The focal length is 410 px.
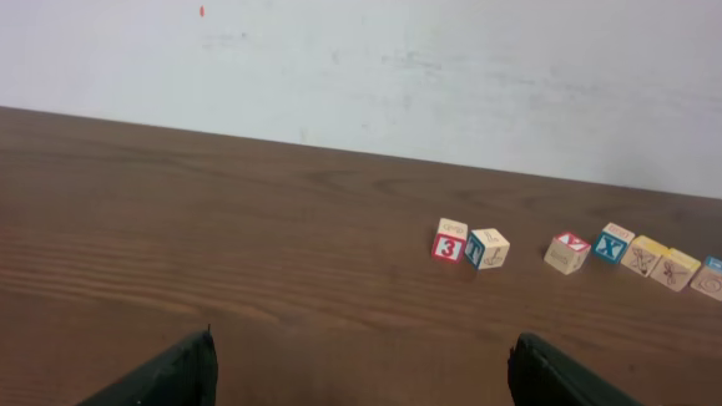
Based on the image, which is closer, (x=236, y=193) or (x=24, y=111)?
(x=236, y=193)

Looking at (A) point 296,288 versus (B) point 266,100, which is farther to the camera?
(B) point 266,100

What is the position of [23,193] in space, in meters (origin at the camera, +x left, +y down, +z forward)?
(0.343, -0.009, 0.410)

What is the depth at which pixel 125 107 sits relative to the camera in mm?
580

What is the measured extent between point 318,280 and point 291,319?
5.0cm

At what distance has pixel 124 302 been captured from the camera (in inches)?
12.15

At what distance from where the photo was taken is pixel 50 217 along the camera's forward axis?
38.4 centimetres

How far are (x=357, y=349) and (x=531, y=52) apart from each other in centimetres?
45.7

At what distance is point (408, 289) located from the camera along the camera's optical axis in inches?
14.38

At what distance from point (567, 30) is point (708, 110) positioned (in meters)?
0.259

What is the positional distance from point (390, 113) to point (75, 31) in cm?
42.9

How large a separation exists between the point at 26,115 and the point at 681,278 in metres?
0.842

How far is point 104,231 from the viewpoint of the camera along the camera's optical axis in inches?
14.90

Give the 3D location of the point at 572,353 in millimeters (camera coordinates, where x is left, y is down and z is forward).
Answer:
(-174, 123, 326)

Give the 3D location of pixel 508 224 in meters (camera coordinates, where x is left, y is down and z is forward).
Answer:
(-0.179, 0.027, 0.491)

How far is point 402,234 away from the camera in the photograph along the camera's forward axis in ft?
1.444

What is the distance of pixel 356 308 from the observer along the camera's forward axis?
0.336 metres

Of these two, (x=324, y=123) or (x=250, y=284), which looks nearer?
(x=250, y=284)

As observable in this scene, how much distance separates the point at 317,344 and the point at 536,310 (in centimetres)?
20.3

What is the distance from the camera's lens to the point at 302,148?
59.8 cm

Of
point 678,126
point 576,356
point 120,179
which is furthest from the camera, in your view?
point 678,126

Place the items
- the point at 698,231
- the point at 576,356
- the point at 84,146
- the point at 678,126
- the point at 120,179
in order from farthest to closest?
1. the point at 678,126
2. the point at 698,231
3. the point at 84,146
4. the point at 120,179
5. the point at 576,356

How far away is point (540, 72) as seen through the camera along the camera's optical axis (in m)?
0.555
